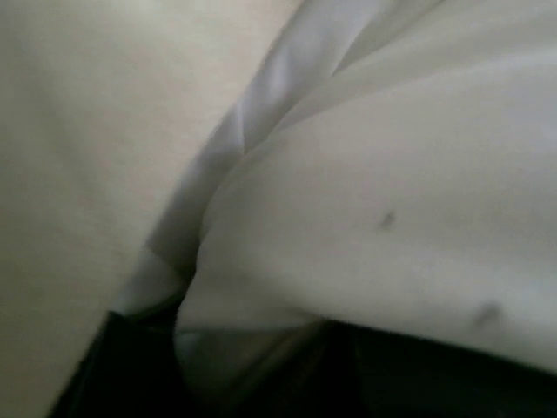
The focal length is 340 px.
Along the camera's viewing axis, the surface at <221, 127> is 6 inches out.
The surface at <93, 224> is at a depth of 5 inches.
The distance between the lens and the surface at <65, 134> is 4 inches.
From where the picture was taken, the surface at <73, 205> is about 5 inches away.
